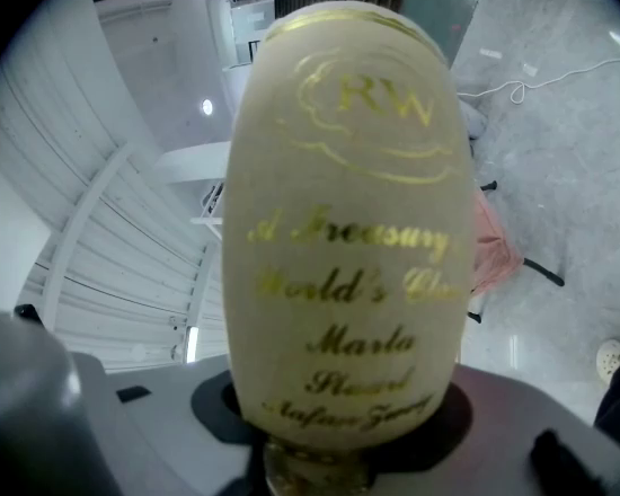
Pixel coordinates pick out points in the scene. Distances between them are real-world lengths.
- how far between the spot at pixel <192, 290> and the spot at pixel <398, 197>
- 314.7 cm
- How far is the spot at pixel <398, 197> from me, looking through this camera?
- 3.9 cm
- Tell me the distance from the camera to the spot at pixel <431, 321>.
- 3.9 cm
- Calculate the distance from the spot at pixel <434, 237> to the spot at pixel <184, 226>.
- 293.5 cm
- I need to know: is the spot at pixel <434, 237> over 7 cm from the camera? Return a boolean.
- False
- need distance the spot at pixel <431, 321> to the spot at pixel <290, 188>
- 5.3 cm
